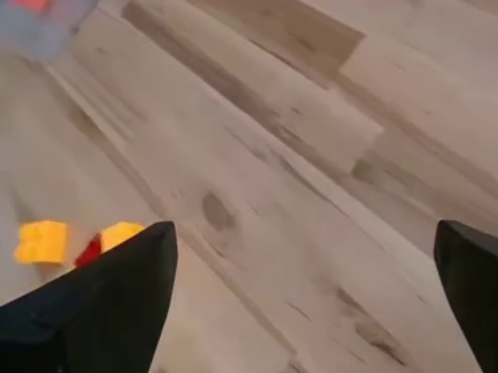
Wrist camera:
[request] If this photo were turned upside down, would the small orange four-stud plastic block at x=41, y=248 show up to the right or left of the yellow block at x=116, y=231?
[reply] right
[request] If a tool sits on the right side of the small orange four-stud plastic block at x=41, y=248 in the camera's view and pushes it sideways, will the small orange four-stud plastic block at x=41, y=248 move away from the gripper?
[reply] yes
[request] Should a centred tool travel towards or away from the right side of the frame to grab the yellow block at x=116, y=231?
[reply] away from
